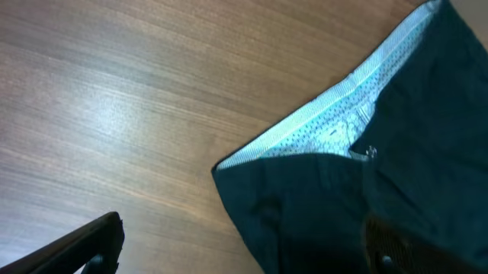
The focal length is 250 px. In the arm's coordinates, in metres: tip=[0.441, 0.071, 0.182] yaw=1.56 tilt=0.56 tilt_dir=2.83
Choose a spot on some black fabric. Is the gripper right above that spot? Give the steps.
Black fabric: pixel (300, 198)
Where the gripper would land: (212, 179)
Error right in the picture ≈ 0.109 m
Error up in the picture ≈ -0.023 m
Picture right, in the arm's axes = (cos(yaw), sin(yaw)) = (cos(1.56), sin(1.56)) = (0.011, 1.000)
Picture up, in the arm's axes = (-sin(yaw), cos(yaw)) = (-1.000, 0.011)
Move = error right × picture right + error up × picture up = 0.109 × (0.011, 1.000) + (-0.023) × (-1.000, 0.011) = (0.024, 0.109) m
New position = tip + move = (0.441, 0.071) + (0.024, 0.109) = (0.465, 0.180) m
Length of the move = √(0.024² + 0.109²) = 0.112 m
Lined up (within 0.02 m)? 0.112 ≥ 0.02, so no
